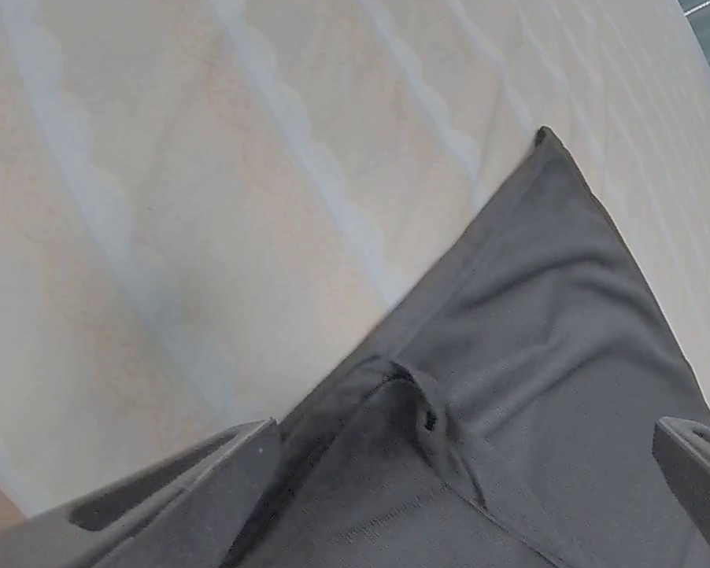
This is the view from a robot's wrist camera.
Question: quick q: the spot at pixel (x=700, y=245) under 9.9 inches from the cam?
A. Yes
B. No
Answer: B

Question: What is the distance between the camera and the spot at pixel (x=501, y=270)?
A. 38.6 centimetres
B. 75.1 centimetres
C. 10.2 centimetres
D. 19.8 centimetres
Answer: D

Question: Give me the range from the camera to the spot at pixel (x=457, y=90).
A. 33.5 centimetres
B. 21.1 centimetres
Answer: B

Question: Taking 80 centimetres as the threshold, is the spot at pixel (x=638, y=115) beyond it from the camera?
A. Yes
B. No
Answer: B

